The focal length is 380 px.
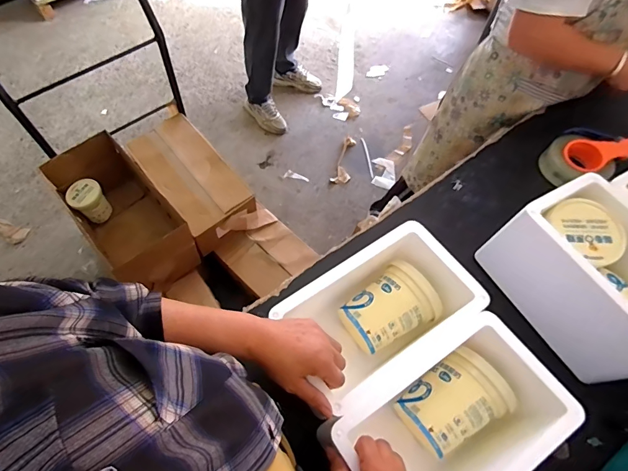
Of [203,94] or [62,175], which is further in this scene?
[203,94]

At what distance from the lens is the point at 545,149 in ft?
3.057

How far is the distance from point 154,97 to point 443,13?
1.789 metres

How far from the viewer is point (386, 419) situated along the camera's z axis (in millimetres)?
656

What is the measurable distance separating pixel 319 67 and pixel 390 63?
394 millimetres

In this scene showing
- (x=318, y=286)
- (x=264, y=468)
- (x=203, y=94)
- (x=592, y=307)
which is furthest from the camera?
(x=203, y=94)

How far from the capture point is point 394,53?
2228 millimetres

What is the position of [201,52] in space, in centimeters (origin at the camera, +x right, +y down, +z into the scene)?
(-66.8, -106.9, 211.8)

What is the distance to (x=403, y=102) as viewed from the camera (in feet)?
6.854

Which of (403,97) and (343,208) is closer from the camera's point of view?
(343,208)

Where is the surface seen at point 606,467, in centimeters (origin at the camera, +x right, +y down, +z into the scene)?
(43.5, 35.2, 63.7)

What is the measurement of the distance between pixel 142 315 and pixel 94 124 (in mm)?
1886

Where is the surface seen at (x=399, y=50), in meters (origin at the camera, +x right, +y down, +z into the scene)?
(0.474, -1.063, 2.241)

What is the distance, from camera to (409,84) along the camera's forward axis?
2150 millimetres

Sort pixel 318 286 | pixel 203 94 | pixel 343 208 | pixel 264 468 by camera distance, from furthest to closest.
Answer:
pixel 203 94
pixel 343 208
pixel 318 286
pixel 264 468

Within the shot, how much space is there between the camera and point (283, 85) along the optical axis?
2.049m

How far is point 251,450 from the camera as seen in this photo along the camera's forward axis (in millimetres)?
282

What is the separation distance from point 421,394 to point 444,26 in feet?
7.757

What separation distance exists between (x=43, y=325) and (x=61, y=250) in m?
1.628

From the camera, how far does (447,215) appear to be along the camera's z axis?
845 millimetres

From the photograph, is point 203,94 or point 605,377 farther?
point 203,94

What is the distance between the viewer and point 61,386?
0.653ft

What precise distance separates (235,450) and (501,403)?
471 millimetres
